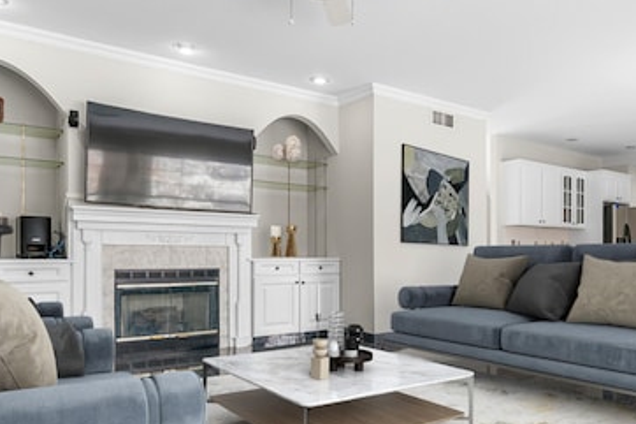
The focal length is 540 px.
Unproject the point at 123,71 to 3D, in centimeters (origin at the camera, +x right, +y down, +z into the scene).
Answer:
(-163, -118, 518)

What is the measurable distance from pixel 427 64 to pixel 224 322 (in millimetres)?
3120

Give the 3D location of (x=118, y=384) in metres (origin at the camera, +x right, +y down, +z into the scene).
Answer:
(-0.47, 0.42, 1.34)

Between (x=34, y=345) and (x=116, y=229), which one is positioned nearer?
(x=34, y=345)

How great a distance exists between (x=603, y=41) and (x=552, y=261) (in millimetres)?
1877

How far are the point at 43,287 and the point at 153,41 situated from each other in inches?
85.7

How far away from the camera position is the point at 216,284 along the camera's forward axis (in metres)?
5.39

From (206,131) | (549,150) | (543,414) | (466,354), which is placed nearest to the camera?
(543,414)

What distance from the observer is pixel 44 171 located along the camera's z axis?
5201mm

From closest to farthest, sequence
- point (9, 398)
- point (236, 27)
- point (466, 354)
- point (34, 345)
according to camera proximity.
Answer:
point (9, 398), point (34, 345), point (466, 354), point (236, 27)

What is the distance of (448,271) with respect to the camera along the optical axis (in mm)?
6312

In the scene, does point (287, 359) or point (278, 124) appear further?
point (278, 124)

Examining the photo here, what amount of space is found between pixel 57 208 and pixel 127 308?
42.1 inches

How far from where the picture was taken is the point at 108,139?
16.1 feet

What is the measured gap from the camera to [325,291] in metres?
6.00

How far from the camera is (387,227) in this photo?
577cm

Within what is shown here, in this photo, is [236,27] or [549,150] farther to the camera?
[549,150]

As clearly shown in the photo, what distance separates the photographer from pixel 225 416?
314 centimetres

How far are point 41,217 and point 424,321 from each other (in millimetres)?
3298

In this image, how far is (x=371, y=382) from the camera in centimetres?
247

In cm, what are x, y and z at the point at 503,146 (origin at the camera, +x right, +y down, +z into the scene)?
(276, -95, 790)

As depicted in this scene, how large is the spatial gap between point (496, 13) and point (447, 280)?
321cm

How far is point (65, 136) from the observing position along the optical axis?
4.94 meters
